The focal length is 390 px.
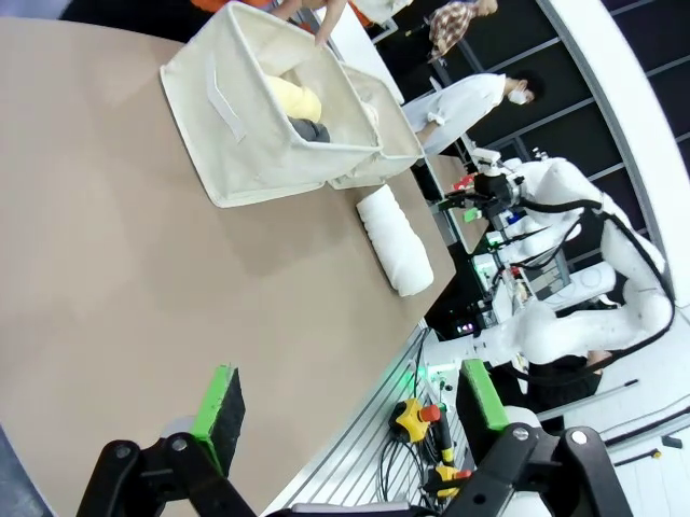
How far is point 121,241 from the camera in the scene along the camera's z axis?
322 mm

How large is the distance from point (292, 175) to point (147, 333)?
0.842 ft

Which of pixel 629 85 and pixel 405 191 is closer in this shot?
pixel 405 191

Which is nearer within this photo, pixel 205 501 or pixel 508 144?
pixel 205 501

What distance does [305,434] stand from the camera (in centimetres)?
42.7

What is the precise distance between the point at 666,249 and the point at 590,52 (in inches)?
84.80

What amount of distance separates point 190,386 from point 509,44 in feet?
14.798

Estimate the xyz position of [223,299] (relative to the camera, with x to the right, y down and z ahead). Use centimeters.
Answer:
(-13.0, 3.8, 40.6)

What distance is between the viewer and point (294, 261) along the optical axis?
53.8 cm

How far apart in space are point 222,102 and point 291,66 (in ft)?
0.850

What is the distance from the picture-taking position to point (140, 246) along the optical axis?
1.114 feet

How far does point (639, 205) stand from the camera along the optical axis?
3.233 metres

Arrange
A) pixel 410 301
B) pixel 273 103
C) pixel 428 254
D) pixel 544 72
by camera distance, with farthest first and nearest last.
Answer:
pixel 544 72 → pixel 428 254 → pixel 410 301 → pixel 273 103

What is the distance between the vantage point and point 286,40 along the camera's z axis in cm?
51.9

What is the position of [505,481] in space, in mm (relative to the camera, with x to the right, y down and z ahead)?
(38, 51, 76)

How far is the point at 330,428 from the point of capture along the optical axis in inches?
18.34

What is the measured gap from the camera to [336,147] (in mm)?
458

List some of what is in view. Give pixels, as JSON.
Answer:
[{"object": "dark grey towel", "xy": [311, 129]}]
